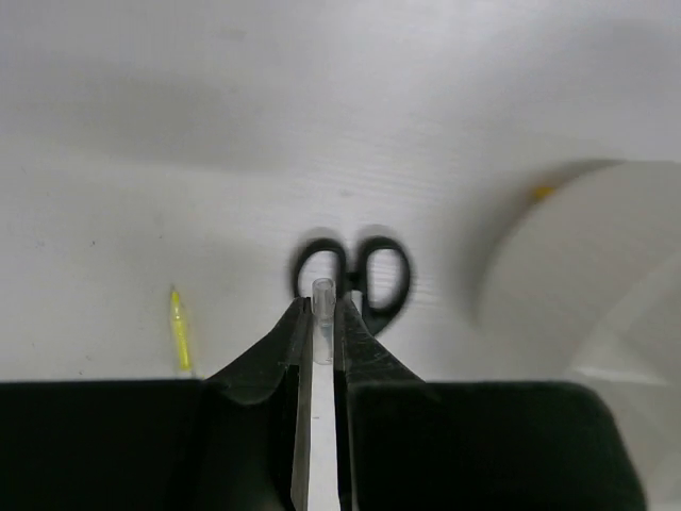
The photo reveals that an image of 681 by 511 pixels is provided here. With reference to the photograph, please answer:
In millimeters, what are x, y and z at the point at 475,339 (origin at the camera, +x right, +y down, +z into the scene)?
(80, 47, 253)

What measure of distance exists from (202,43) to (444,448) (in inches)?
7.11

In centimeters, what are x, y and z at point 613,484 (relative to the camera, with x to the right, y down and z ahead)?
(2.0, 1.6, 3.0)

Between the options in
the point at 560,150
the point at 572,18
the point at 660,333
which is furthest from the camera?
the point at 560,150

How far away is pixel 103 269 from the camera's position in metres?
0.20

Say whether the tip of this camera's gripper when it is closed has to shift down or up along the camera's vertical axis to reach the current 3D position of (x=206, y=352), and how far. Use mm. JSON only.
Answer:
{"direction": "down", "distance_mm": 35}

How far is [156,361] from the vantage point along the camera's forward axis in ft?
0.75

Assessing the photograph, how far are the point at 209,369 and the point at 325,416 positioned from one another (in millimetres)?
211

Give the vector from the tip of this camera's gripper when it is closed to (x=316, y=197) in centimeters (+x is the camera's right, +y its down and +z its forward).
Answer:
(-0.7, -4.7, 5.1)

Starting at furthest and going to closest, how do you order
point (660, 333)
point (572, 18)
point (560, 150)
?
1. point (560, 150)
2. point (572, 18)
3. point (660, 333)

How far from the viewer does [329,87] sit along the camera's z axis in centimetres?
18.0

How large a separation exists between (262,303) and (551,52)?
18.3cm

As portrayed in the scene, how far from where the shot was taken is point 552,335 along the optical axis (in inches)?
6.04

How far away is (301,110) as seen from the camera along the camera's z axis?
0.18m

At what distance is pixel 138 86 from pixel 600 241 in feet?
0.63

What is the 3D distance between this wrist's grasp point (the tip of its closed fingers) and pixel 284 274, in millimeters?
72

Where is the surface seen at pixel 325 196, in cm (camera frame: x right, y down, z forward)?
(-0.9, -3.1, 20.1)

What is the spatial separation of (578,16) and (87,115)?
0.703 ft

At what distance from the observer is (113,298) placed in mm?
210

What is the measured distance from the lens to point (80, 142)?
0.18 meters

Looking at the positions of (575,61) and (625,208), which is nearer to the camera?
(625,208)

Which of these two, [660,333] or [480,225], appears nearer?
[660,333]

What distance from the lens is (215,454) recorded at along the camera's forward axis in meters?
0.04

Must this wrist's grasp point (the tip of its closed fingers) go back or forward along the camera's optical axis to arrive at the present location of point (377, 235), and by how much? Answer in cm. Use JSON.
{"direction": "forward", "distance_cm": 6.4}

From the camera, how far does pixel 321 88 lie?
179 millimetres

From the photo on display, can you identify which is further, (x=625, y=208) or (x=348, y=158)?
(x=348, y=158)
